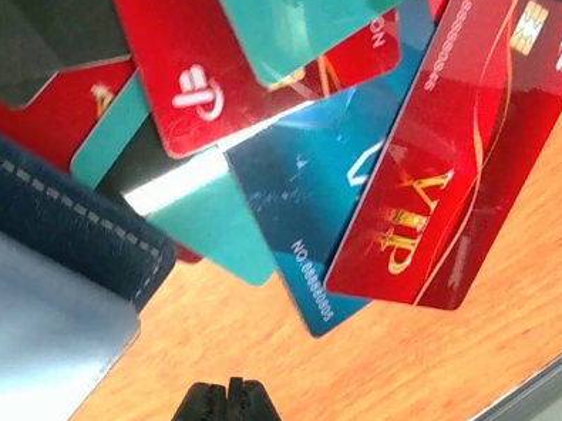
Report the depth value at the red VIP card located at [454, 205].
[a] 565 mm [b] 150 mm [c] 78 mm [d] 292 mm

[b] 150 mm

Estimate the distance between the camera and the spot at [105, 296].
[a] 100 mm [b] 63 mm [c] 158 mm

[a] 100 mm

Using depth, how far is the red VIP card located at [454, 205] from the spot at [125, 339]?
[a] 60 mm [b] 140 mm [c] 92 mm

[c] 92 mm

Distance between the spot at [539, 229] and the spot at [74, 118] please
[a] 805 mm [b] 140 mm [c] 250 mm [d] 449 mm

[b] 140 mm

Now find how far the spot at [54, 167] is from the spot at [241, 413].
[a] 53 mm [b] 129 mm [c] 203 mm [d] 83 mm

[a] 53 mm

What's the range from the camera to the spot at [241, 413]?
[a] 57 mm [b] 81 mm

[b] 81 mm

